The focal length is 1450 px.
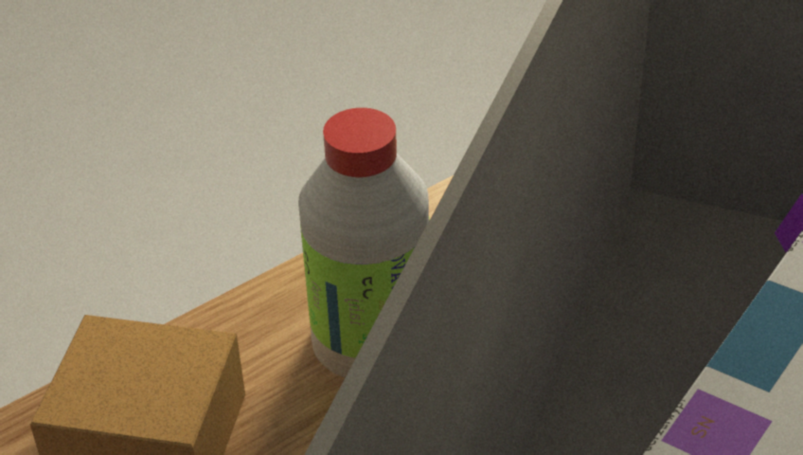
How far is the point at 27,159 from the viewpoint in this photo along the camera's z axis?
175.8 centimetres

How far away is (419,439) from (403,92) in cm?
143.4

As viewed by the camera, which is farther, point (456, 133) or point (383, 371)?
point (456, 133)

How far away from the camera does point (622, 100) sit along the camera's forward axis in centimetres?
65.5

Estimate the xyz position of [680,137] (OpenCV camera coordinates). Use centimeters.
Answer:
(13.7, -4.4, 71.2)

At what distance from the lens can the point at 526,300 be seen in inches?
21.26

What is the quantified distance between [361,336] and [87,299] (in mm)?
996

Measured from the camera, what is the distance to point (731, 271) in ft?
2.29

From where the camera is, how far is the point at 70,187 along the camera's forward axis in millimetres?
1718

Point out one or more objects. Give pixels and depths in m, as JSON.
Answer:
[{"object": "box", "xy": [141, 391], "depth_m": 0.598}]

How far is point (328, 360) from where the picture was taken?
25.82 inches

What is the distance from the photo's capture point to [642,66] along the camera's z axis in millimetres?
691

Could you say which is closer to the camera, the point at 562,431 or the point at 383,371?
the point at 383,371

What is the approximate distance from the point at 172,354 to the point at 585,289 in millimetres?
193

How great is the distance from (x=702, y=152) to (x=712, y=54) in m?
0.06

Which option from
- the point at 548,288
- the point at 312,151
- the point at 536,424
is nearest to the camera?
the point at 548,288

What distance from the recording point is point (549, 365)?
622mm

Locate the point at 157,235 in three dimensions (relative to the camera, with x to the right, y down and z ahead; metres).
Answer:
(-0.278, 0.009, 1.650)
